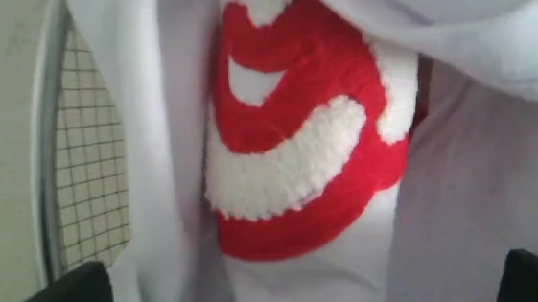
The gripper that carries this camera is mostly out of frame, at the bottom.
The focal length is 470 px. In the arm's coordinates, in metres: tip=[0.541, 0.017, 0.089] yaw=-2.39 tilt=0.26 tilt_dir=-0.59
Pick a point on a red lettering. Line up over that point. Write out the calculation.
Red lettering: at (299, 233)
Spot straight below the gripper: (303, 288)
Offset right in the image ≈ -0.001 m
Offset up in the image ≈ 0.016 m
Image right, in the arm's axes = (cos(yaw), sin(yaw)) = (cos(-2.39), sin(-2.39)) = (-0.731, -0.683)
Image up, in the arm's axes = (-sin(yaw), cos(yaw)) = (0.683, -0.731)
Move = offset right · image right + offset up · image up = -0.001 · (-0.731, -0.683) + 0.016 · (0.683, -0.731) = (0.012, -0.011) m
Goal = tip + move = (0.541, 0.017) + (0.012, -0.011) = (0.553, 0.006) m
Length of the move = √(0.012² + (-0.011)²) = 0.016 m
Lined up before the move (within 0.02 m)? 0.016 < 0.02, so yes
